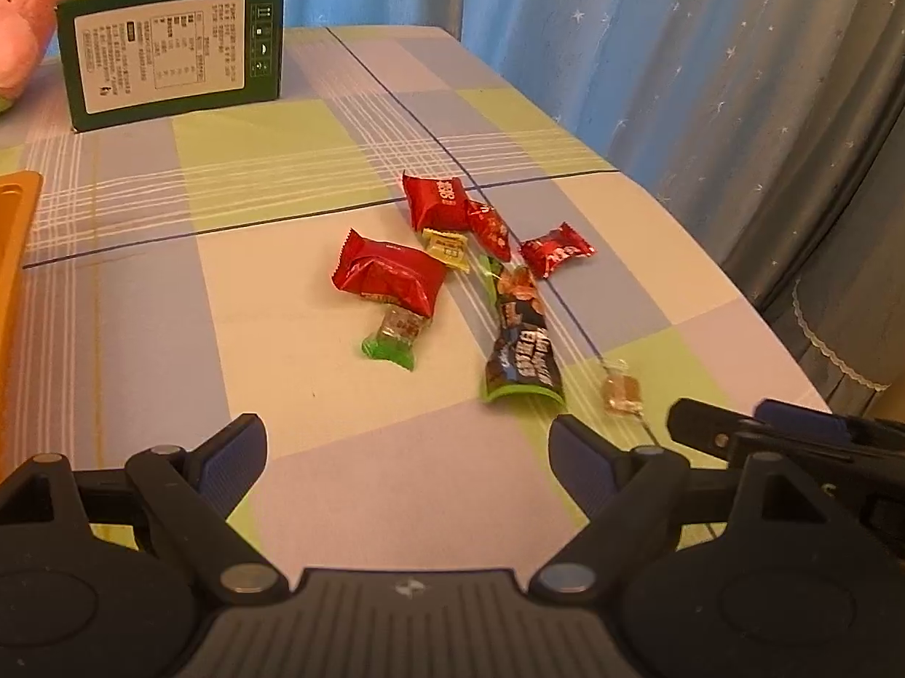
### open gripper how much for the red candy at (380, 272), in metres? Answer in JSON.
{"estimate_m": 0.035}

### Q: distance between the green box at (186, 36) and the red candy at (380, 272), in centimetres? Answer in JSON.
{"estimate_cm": 29.5}

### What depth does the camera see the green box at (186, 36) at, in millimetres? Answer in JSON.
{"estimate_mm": 413}

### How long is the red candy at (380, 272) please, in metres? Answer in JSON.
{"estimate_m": 0.063}

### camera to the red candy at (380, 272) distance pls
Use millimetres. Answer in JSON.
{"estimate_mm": 318}

